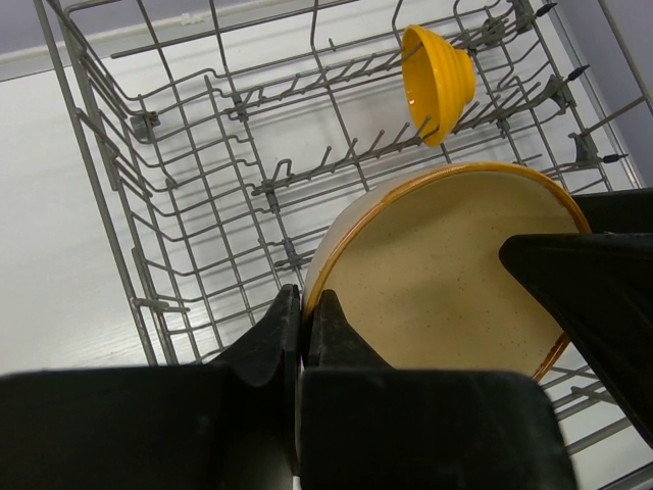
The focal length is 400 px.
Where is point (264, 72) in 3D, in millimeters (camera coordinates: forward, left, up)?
(498, 81, 223)

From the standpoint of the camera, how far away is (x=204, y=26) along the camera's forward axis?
0.513m

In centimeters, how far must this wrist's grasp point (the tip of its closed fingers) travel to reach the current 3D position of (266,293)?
31.3

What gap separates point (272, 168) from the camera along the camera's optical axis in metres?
0.478

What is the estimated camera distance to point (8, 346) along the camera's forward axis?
42.3 centimetres

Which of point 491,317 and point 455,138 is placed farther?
point 455,138

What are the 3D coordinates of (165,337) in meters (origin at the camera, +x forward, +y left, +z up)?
(0.258, 0.106, -0.056)

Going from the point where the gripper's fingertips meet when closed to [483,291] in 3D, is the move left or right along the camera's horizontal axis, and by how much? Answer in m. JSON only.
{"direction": "right", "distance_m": 0.072}

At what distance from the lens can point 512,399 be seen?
1.28 inches

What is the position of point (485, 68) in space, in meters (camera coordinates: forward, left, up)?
(0.514, -0.202, 0.236)

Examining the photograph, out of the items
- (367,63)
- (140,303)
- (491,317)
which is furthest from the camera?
(367,63)

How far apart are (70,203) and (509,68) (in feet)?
1.855

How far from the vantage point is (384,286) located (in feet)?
0.540

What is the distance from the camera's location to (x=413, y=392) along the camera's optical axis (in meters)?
0.033

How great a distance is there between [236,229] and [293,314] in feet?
1.192

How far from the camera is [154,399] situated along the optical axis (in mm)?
33

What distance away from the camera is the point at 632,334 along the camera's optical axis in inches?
4.72

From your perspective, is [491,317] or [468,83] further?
[468,83]

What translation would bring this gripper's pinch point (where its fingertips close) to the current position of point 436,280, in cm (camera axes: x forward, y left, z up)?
(2.1, -5.1, 0.4)

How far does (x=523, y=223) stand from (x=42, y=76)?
0.564 m

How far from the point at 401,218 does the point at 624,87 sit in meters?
0.607

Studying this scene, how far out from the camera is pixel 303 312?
0.397 ft

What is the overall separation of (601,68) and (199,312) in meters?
0.658

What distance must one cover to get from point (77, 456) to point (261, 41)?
0.561m

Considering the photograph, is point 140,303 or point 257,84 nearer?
point 140,303

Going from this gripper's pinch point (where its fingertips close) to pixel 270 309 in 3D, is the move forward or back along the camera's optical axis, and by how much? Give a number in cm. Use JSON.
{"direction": "back", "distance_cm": 3.5}

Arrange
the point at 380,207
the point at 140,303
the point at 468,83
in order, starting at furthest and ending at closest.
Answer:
the point at 468,83 → the point at 140,303 → the point at 380,207
